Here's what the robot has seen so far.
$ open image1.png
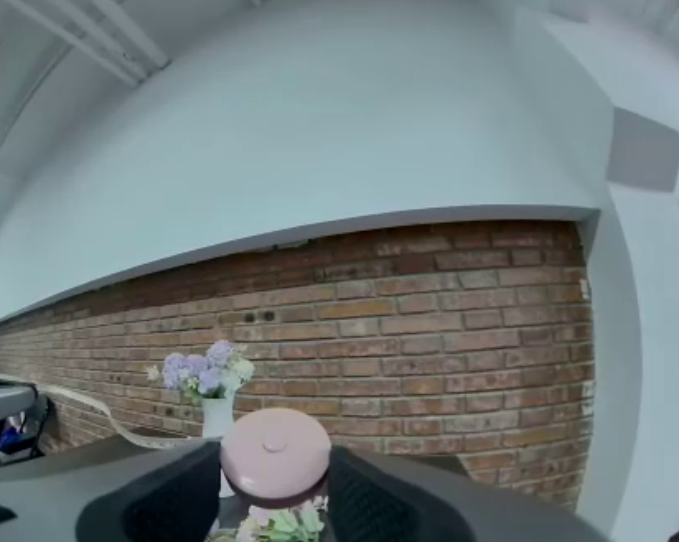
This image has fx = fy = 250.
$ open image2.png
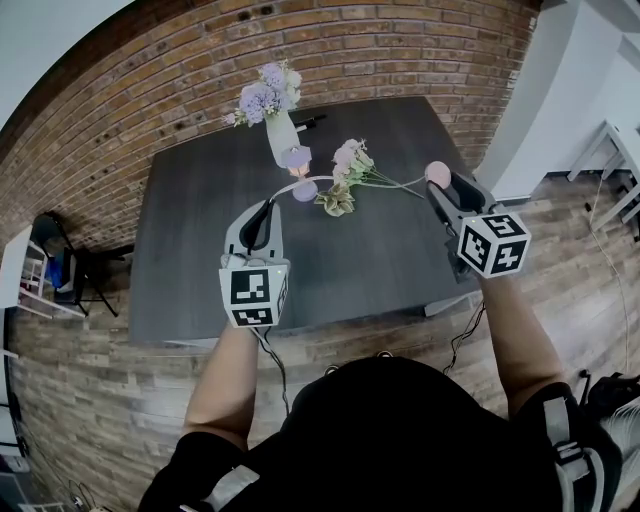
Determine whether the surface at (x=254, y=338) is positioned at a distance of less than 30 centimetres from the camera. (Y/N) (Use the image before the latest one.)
N

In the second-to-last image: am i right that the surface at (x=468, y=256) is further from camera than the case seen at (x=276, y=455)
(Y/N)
Y

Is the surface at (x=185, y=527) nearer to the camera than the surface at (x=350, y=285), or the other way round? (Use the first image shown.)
the surface at (x=185, y=527)

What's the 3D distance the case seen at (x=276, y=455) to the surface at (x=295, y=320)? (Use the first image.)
68.8 centimetres

